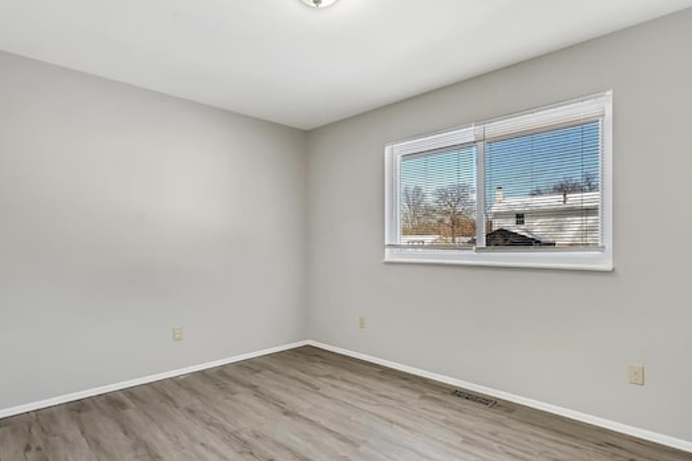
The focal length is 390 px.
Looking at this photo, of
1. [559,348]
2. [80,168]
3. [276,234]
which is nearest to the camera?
[559,348]

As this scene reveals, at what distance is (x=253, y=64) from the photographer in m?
2.85

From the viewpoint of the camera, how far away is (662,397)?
207cm

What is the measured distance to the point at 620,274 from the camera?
7.40 feet

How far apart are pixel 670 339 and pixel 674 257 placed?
0.46 metres

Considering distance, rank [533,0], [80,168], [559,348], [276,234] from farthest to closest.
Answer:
[276,234] > [80,168] > [559,348] > [533,0]

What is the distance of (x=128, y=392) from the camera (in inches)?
119

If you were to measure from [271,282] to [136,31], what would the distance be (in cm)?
248

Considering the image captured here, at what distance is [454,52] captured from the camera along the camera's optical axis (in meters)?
2.62

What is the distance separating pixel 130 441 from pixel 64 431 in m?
0.50

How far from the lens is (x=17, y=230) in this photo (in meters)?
2.71

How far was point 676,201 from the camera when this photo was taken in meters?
2.08

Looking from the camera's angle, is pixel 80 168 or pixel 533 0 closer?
pixel 533 0

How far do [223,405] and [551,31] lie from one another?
3.26 metres

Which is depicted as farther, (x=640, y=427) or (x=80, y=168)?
(x=80, y=168)

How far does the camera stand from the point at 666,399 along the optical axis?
2054 mm

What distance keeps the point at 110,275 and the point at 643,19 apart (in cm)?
398

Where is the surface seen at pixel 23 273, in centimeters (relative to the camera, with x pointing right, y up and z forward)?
(-221, -30, 272)

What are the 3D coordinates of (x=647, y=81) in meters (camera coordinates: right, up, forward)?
(1.75, 0.86, 2.21)

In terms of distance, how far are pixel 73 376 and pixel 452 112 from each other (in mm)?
3547

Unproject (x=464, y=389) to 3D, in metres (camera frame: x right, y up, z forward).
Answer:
(0.93, -1.25, 2.91)

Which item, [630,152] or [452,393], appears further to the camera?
[452,393]

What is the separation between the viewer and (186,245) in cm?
352
